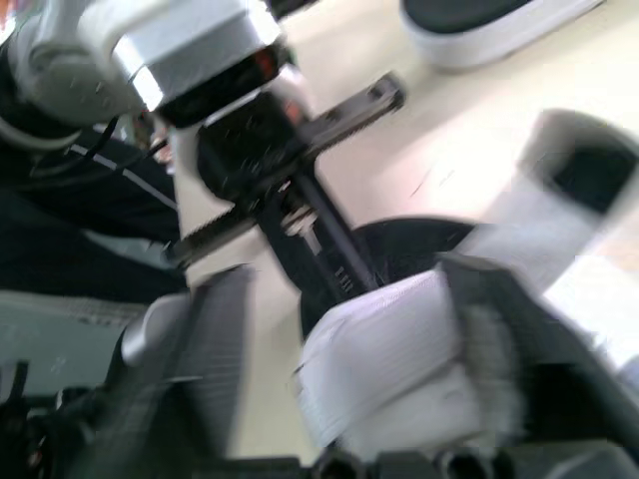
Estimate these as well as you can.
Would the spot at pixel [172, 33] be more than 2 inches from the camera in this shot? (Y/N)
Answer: Y
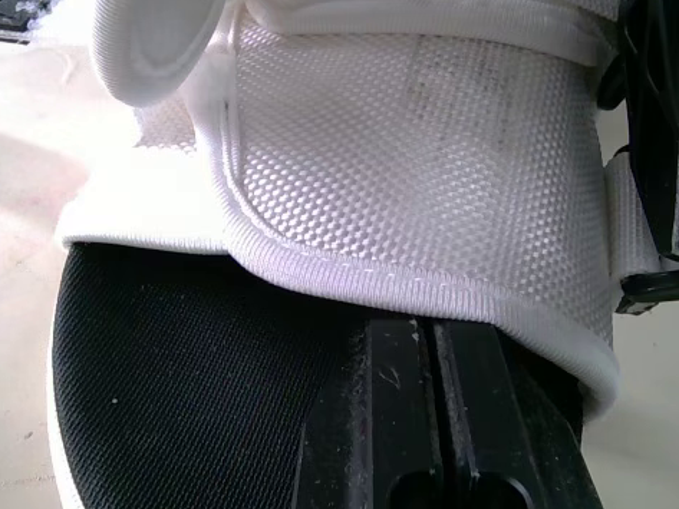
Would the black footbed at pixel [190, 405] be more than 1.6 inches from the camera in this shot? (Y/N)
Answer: Y
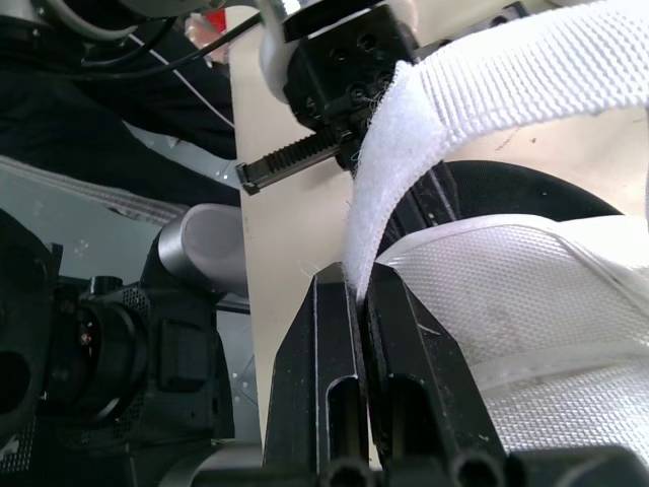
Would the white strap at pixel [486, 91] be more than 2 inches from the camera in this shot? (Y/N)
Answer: Y
